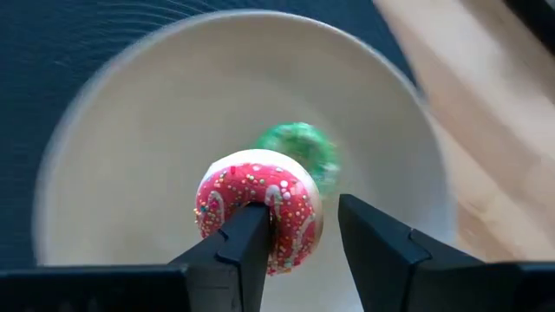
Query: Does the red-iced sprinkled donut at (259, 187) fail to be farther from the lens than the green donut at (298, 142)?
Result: Yes
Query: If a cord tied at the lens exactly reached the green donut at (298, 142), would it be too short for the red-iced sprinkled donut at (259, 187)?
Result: No
